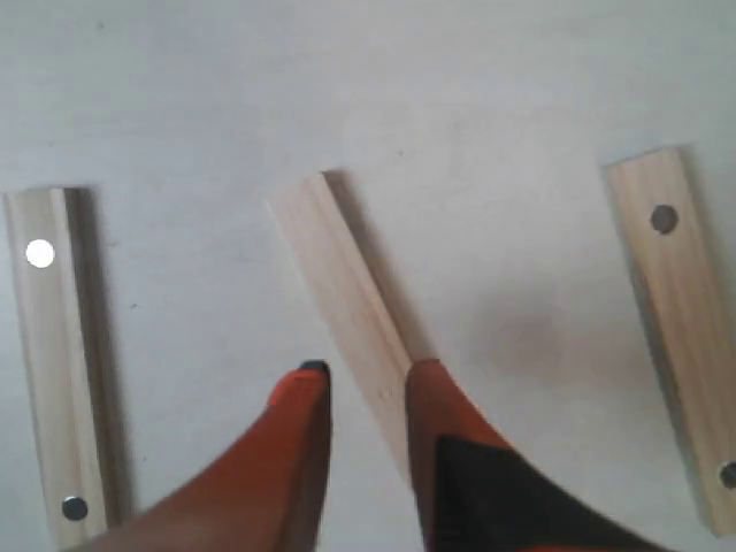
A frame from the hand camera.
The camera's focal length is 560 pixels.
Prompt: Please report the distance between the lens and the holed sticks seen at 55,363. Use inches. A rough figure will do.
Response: 6 in

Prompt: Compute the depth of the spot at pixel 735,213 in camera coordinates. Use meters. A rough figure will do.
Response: 0.15 m

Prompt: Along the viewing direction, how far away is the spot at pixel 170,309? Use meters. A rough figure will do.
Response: 0.16 m

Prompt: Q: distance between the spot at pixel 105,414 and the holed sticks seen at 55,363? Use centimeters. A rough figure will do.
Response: 2 cm

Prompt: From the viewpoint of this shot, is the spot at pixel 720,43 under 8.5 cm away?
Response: no

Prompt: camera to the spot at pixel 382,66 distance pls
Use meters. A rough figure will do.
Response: 0.15 m

